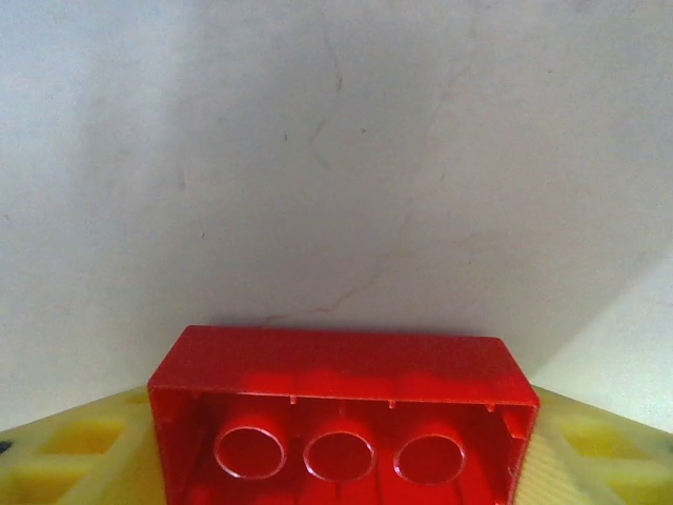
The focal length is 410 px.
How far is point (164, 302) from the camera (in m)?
0.09
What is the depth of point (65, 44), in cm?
6.9
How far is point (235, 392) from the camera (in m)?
0.07
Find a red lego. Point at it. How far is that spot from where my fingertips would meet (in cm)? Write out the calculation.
Where the fingertips would meet: pixel (340, 400), depth: about 9.4 cm
Red lego: pixel (342, 368), depth: about 7.4 cm
Forward = object depth - fingertip depth = 7.4 - 9.4 = -2.0 cm
Right of the fingertips: about 0.0 cm
Down from the fingertips: about -1.3 cm
Distance = sqrt(forward^2 + right^2 + down^2) = sqrt((-2.0)^2 + 0.0^2 + (-1.3)^2) = 2.4 cm
